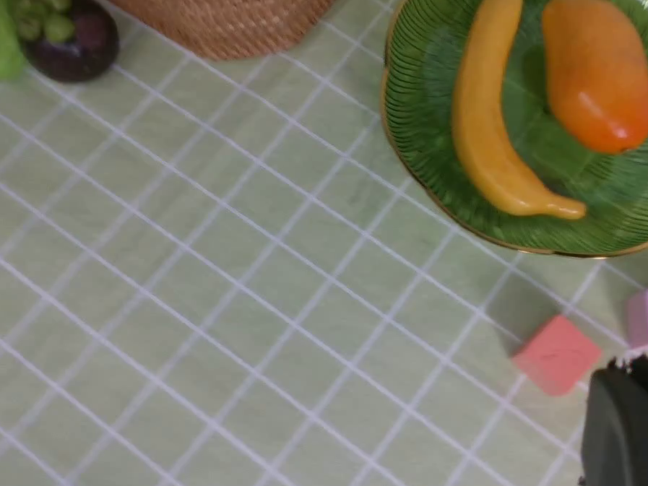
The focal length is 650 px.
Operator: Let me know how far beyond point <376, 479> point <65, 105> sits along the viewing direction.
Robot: Around 3.7 in
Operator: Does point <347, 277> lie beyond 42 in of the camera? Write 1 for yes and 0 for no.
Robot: 0
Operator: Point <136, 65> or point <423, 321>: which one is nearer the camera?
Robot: Point <423, 321>
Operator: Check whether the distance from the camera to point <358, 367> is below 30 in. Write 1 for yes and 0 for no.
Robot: 1
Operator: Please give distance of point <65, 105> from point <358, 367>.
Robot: Around 11.6 in
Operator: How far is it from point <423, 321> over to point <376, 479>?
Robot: Around 4.3 in
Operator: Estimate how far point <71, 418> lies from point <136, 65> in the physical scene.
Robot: Around 10.4 in
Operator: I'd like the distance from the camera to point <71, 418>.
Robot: Around 17.3 in
